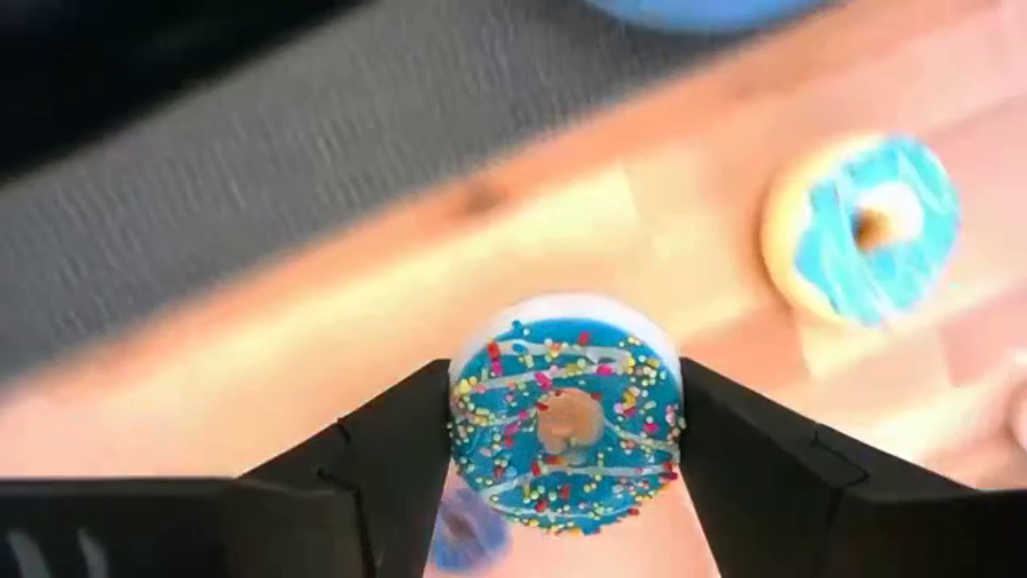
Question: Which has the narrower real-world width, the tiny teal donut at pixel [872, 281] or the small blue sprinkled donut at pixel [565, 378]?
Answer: small blue sprinkled donut

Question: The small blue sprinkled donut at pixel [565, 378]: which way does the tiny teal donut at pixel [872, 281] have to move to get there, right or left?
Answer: left

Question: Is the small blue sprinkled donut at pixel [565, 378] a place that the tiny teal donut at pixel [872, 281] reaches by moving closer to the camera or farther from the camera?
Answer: closer

